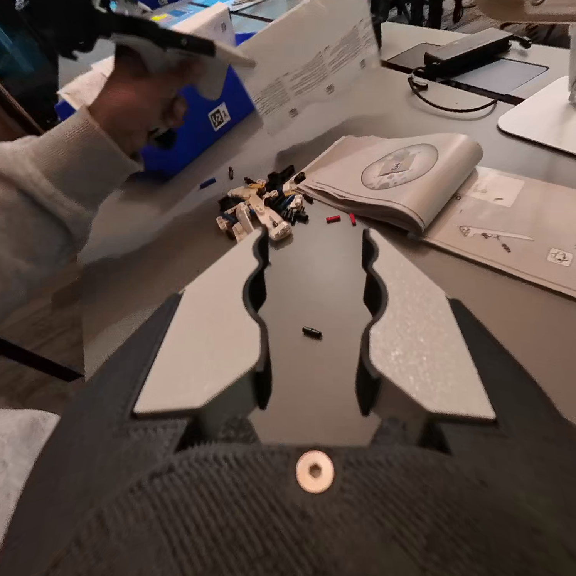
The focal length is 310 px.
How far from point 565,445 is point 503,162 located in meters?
0.358

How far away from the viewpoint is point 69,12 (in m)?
0.270

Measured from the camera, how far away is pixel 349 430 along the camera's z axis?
0.713ft

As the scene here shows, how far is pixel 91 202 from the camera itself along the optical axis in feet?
1.114

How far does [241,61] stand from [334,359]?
1.154ft

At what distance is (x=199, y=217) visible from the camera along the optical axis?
1.320 feet

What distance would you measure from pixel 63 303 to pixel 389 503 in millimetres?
1759

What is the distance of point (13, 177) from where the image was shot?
293mm

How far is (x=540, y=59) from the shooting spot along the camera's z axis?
15.98 inches

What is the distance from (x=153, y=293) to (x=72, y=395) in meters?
1.103

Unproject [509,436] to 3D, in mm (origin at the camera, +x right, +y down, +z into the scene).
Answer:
(42, 27, 58)

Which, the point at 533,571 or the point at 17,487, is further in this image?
the point at 17,487

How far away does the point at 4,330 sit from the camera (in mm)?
1497

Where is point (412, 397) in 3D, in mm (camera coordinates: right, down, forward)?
(26, 22, 65)

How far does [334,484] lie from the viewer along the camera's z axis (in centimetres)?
5.2

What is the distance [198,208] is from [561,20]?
1.365 ft

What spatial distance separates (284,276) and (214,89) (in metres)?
0.241

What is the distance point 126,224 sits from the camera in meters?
0.436

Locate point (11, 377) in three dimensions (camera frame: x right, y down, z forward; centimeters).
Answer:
(-103.7, 32.3, 133.3)
